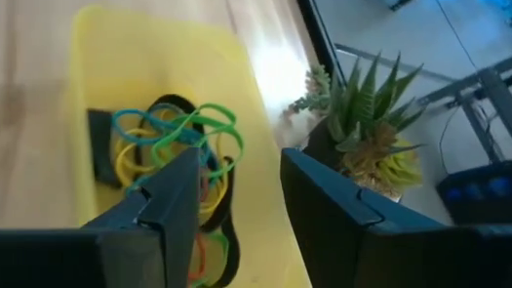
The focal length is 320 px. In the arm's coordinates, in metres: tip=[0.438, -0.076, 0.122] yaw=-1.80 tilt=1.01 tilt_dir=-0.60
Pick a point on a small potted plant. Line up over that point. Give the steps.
Small potted plant: at (366, 132)
Going straight down, the gripper lands at: (133, 231)
Gap right in the image ~ 0.150 m
Gap up in the image ~ 0.074 m
Image right, in the arm's axes = (cos(yaw), sin(yaw)) = (cos(-1.80), sin(-1.80)) = (-0.227, -0.974)
Image up, in the arm's axes = (-sin(yaw), cos(yaw)) = (0.974, -0.227)
Move = gap right * image right + gap up * image up = 0.150 * (-0.227, -0.974) + 0.074 * (0.974, -0.227) = (0.038, -0.163) m
Goal = tip + move = (0.438, -0.076) + (0.038, -0.163) = (0.476, -0.239) m
Distance to move = sqrt(0.038**2 + (-0.163)**2) = 0.167 m
Already lined up (within 0.02 m)? 0.167 >= 0.02, so no
